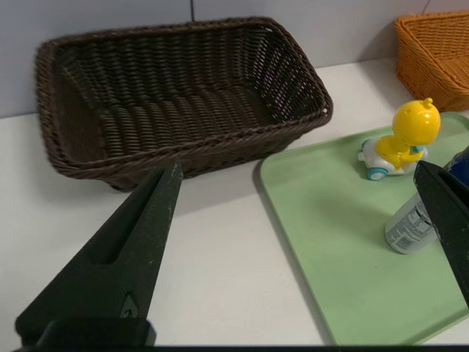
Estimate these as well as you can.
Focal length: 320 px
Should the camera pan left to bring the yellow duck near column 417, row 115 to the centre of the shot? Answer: No
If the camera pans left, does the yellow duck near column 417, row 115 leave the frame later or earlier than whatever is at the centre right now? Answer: Earlier
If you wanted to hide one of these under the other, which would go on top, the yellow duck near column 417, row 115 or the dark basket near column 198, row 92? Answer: The dark basket
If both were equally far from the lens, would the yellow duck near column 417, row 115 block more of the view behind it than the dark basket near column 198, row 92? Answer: No
